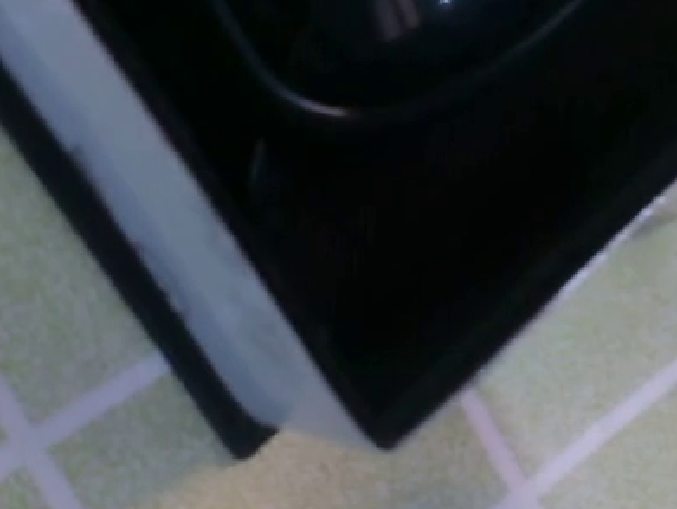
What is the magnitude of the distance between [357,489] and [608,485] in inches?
1.28

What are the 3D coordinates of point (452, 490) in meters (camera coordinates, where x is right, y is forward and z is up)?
(0.013, 0.120, -0.027)

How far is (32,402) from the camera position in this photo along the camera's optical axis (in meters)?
0.110

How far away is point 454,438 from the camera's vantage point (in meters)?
0.122

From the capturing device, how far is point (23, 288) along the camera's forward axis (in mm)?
111

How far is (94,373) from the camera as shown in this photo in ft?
0.367

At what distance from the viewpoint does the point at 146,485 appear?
11.1 centimetres

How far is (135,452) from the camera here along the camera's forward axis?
11.2 centimetres

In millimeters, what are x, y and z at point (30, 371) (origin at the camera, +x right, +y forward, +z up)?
(-32, 110, -12)

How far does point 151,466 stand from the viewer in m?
0.112

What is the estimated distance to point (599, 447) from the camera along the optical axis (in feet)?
0.419

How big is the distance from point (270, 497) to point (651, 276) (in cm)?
5.6

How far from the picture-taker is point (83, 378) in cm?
11.2

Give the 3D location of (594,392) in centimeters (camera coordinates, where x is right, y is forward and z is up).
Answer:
(3.2, 12.8, -1.7)
